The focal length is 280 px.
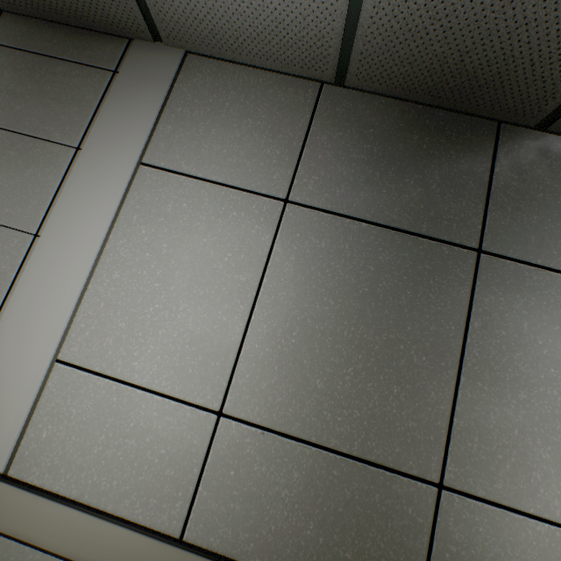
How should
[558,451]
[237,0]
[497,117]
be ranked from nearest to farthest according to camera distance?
[558,451] < [237,0] < [497,117]

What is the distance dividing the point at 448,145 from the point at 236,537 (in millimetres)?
1970

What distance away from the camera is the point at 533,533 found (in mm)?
1064

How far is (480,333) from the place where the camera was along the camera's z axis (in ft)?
3.98

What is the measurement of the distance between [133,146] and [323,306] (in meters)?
1.22

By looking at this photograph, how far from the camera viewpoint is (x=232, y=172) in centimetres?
140

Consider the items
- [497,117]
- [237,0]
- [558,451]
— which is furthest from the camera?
[497,117]

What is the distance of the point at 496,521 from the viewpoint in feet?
3.52

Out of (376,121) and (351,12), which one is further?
(376,121)

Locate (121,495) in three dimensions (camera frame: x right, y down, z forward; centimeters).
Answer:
(-64, 86, 113)

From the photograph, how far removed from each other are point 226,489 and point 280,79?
1957mm

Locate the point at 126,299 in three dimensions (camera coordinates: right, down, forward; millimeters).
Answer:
(-704, 86, 1283)

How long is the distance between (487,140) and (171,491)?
7.04 ft

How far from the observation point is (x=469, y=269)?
4.17 feet

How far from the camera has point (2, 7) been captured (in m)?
1.59

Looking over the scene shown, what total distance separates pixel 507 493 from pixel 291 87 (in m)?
2.07

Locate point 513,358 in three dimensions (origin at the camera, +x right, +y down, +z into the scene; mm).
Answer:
(988, 329, 1190)

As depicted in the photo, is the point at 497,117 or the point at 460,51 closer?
the point at 460,51

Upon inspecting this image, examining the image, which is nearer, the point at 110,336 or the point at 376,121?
the point at 110,336

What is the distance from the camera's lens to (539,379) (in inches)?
46.1

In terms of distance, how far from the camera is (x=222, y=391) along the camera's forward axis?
1194mm

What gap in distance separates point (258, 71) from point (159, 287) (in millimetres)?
1260

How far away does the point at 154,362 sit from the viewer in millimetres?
1225
